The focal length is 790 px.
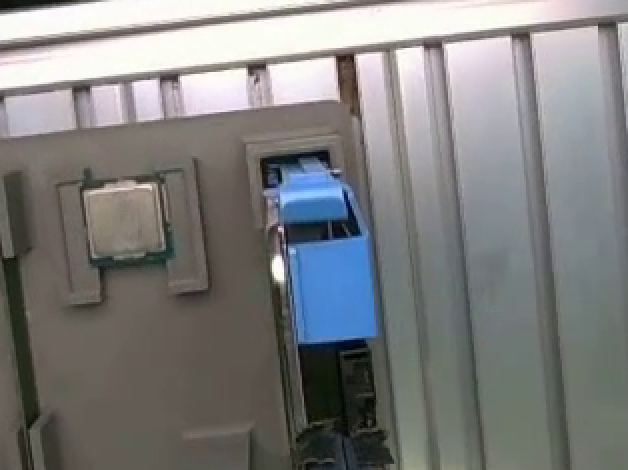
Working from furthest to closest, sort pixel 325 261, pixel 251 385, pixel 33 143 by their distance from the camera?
pixel 251 385 → pixel 33 143 → pixel 325 261

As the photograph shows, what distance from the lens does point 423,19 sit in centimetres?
34.9

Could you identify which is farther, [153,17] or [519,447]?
[519,447]

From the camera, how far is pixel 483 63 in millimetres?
354

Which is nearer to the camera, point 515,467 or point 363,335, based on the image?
point 363,335

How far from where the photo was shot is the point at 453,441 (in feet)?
1.251

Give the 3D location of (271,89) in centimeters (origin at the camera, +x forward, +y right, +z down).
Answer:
(35.0, -1.9, -6.6)

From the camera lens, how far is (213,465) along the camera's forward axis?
13.48 inches

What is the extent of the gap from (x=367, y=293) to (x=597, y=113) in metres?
0.206

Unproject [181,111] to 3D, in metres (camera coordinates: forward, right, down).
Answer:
(0.349, -0.060, -0.056)

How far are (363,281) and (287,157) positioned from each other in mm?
127

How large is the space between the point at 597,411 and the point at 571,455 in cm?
2.4

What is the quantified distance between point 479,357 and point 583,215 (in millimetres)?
81

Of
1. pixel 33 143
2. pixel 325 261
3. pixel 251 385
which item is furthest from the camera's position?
pixel 251 385

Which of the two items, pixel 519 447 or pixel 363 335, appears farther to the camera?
pixel 519 447

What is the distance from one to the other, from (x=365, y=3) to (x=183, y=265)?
5.55 inches

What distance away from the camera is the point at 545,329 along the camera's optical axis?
376 millimetres

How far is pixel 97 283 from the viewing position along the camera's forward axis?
34.4 cm

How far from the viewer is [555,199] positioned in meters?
0.366

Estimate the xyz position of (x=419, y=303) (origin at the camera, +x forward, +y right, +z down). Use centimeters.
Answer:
(37.2, 4.8, 3.0)

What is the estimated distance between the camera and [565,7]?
0.351 metres

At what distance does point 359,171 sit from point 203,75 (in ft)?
0.270

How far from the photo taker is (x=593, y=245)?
1.215 feet
